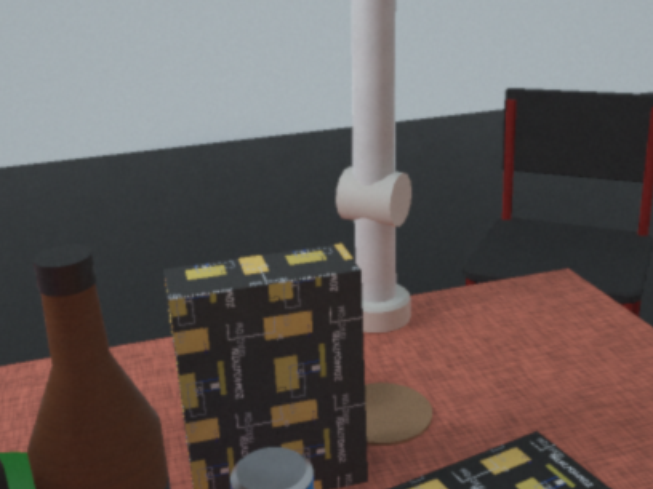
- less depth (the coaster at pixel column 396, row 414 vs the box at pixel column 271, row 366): the box
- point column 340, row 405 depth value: 0.649m
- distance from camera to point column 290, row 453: 0.517m
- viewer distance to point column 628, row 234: 2.175m
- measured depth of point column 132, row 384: 0.451m
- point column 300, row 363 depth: 0.625m
